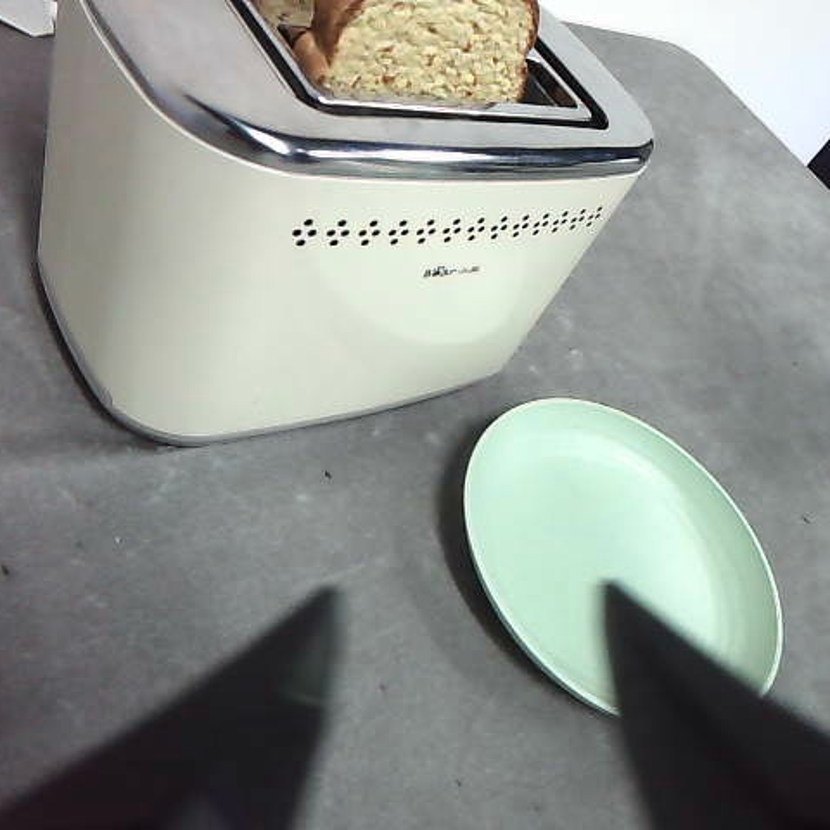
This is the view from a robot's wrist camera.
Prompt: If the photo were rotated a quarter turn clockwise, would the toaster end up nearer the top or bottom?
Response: Top.

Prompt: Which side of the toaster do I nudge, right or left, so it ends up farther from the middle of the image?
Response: Right.

